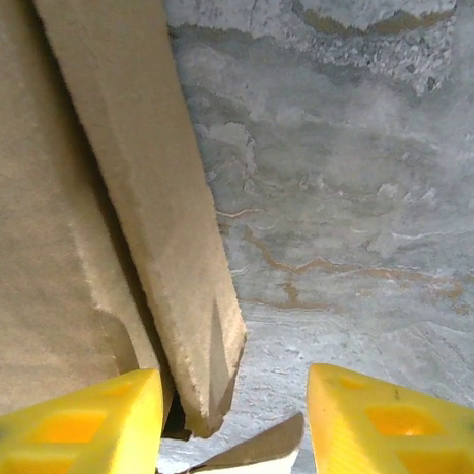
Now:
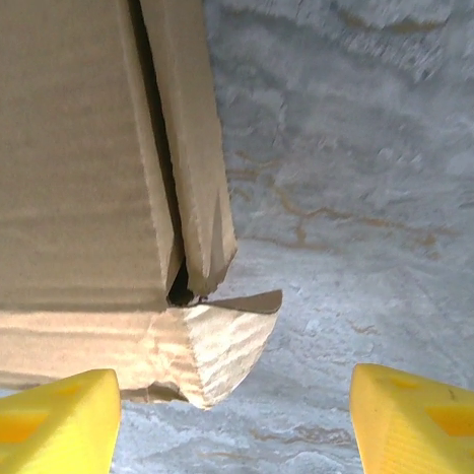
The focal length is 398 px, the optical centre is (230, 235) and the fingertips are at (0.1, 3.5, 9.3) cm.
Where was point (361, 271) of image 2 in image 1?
[373, 330]
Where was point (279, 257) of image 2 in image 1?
[270, 319]
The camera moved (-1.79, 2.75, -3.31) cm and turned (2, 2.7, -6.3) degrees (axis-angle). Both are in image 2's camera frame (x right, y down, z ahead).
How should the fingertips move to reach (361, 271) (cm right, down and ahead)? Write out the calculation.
Same point in image 1: (373, 330)
Lens distortion: small
Without the rotation = (373, 330) rotated by (-2, -2.7, 6.3) degrees = (342, 357)
Parallax in y = 357 - 271 = 86 px
Pixels from centre = 357 - 235 = 122 px
Depth = (focal length · move down - pixels from centre · move ahead) / parallax = (398 · 2.75 - 122 · (-3.31)) / 86 = (1094.5 - (-403.82)) / 86 = 1498.32 / 86 = 17.4 cm
Right of the camera = (x - centre x) · depth / focal length = (361 - 230) · 17.4 / 398 = 5.7 cm
Down from the camera = (y - centre y) · depth / focal length = (271 - 235) · 17.4 / 398 = 1.6 cm
From the fingertips = (right, down, depth) - fingertips = (5.7, 1.6, 17.4) - (0.1, 3.5, 9.3) = (5.6, -1.9, 8.1) cm
Would the fingertips close on that exact spot? no
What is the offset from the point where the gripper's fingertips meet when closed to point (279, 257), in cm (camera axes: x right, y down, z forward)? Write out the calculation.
Same point in image 1: (270, 319)
Lens distortion: small
Without the rotation = (270, 319) rotated by (-2, -2.7, 6.3) degrees = (241, 336)
Parallax in y = 336 - 257 = 79 px
Pixels from centre = 336 - 235 = 101 px
Depth = (focal length · move down - pixels from centre · move ahead) / parallax = (398 · 2.75 - 101 · (-3.31)) / 79 = (1094.5 - (-334.31)) / 79 = 1428.81 / 79 = 18.1 cm
Right of the camera = (x - centre x) · depth / focal length = (279 - 230) · 18.1 / 398 = 2.2 cm
Down from the camera = (y - centre y) · depth / focal length = (257 - 235) · 18.1 / 398 = 1.0 cm
From the fingertips = (right, down, depth) - fingertips = (2.2, 1.0, 18.1) - (0.1, 3.5, 9.3) = (2.1, -2.5, 8.8) cm
Would the fingertips close on that exact spot? no
